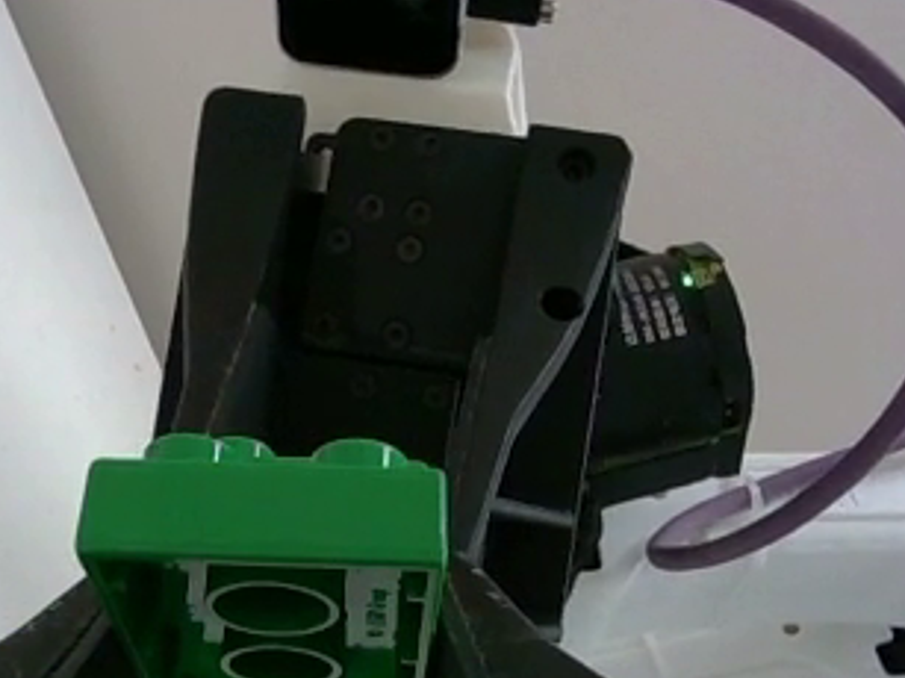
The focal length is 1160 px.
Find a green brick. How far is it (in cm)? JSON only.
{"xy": [266, 582], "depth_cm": 11.2}
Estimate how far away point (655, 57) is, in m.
0.72
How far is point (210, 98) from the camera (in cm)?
23.7
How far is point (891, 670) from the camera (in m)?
0.45
